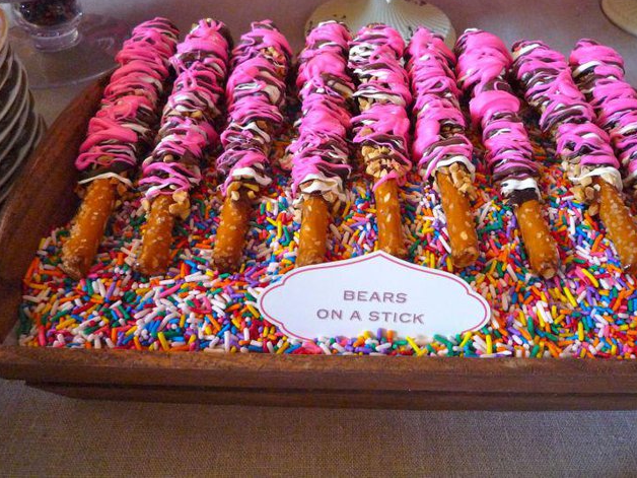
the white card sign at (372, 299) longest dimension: 10.1 cm
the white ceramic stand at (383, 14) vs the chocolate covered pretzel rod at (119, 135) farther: the white ceramic stand
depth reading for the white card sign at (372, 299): 36.8 cm
